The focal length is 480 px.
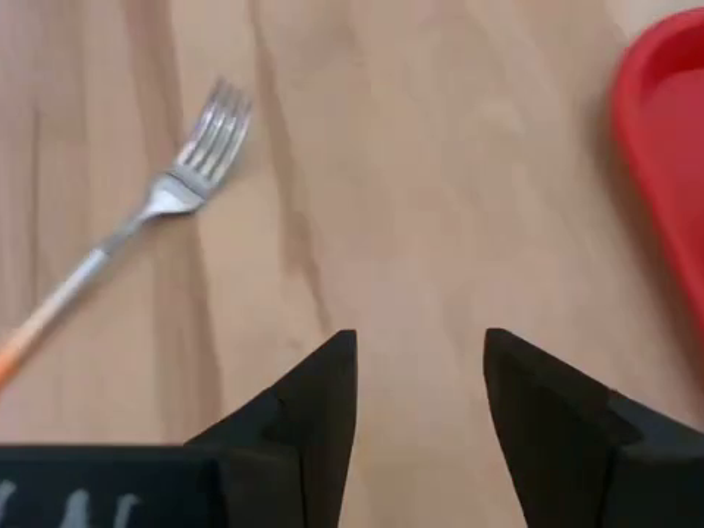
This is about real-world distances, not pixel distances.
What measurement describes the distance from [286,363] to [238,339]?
0.91 inches

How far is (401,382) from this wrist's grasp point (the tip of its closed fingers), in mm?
88

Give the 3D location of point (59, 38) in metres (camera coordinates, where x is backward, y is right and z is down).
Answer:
(-0.264, -0.160, -0.123)

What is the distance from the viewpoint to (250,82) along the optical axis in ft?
0.811

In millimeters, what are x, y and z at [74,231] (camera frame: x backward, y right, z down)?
(-223, -128, -15)

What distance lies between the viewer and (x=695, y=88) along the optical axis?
0.765ft

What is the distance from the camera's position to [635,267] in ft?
0.665

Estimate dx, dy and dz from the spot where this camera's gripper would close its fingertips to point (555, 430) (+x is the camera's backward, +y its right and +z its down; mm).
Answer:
(38, 15, 7)

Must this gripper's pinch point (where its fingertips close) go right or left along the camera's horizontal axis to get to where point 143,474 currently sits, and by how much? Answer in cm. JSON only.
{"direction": "left", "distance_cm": 3.1}

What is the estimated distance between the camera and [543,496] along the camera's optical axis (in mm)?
75

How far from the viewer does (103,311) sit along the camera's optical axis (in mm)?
209

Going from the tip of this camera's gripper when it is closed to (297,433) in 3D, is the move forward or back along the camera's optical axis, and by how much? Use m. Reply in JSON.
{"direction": "back", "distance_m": 0.048}

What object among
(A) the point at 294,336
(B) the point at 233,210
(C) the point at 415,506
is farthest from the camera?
(B) the point at 233,210

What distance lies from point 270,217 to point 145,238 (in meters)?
0.058

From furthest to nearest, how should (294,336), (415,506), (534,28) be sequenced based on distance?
(534,28)
(294,336)
(415,506)

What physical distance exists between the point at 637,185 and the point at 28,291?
270mm

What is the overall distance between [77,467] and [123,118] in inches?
9.68

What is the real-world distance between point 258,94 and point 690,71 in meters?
0.224

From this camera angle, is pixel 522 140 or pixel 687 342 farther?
pixel 522 140

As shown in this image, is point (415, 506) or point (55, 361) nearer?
point (415, 506)

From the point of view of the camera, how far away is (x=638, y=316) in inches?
7.69

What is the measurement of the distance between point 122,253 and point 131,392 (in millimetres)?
63

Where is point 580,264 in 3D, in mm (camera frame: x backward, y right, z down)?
(-205, 101, 0)

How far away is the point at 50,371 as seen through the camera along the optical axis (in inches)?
7.92

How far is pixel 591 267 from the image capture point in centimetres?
20.4

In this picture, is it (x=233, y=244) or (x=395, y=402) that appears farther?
(x=233, y=244)

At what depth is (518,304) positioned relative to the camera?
200mm
